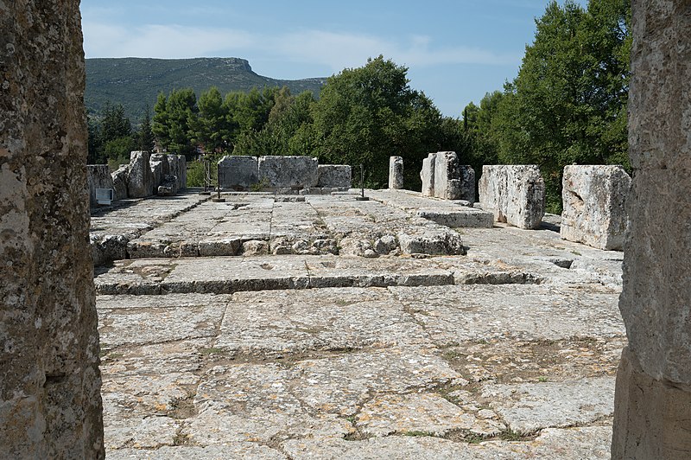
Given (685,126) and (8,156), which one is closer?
(8,156)

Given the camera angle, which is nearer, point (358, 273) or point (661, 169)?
point (661, 169)

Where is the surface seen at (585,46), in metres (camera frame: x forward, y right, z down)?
(26.69, 10.82, -8.29)

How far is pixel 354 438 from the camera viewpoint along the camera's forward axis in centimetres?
287

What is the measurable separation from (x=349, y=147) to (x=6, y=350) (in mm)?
34266

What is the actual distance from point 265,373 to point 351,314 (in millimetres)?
1549

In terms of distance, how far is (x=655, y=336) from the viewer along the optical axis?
2023mm

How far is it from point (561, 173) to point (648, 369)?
27281 millimetres

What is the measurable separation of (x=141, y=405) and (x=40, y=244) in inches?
72.2

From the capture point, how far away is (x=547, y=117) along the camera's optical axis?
2741 cm

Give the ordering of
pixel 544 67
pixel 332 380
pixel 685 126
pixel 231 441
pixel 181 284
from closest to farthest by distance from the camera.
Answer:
pixel 685 126 → pixel 231 441 → pixel 332 380 → pixel 181 284 → pixel 544 67

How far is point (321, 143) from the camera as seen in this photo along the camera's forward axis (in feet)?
121

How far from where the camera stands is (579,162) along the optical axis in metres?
26.0

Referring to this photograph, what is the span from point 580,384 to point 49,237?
3.09 m

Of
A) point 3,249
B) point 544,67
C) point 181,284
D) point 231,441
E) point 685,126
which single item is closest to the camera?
point 3,249

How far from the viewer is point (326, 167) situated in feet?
70.5

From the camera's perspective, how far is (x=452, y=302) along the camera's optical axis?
5.64m

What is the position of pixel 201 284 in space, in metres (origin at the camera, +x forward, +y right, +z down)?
(6.10, -1.48, 0.57)

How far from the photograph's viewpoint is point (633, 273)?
7.16 feet

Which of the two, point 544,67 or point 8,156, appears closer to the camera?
point 8,156

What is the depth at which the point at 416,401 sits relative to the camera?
3.33 meters

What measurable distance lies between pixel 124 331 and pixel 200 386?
4.82 feet

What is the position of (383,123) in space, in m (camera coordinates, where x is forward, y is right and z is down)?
(36.06, 2.34, -6.51)
